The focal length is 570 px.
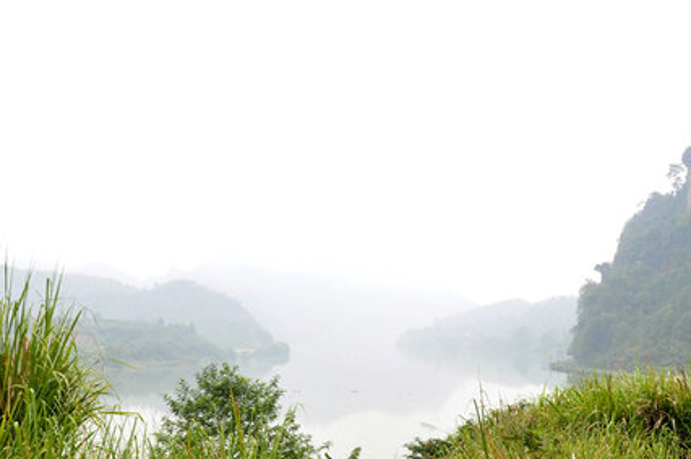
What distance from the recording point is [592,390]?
16.2ft

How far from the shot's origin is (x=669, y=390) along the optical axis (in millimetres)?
4554

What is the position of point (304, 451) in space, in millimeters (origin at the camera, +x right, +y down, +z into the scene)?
(-848, 4754, 11897)

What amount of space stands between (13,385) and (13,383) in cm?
2

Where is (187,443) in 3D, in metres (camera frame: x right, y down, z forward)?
(-0.80, 1.11, 2.95)

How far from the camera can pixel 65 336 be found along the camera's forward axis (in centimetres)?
325

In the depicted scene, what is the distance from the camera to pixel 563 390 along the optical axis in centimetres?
521

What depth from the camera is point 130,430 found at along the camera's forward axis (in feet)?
8.93

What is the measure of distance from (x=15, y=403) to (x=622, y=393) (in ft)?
14.5

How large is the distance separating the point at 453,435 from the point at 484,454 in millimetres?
1111

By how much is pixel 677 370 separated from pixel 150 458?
461 cm

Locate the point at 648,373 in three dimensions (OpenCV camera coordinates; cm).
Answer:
(288, 137, 504)

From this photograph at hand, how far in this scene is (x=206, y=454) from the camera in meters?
2.91

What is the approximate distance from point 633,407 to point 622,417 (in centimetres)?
13

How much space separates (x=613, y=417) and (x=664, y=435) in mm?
415

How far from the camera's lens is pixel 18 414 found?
278cm

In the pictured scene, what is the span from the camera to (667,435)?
4.14 m

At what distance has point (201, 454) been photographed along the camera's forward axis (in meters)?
2.89
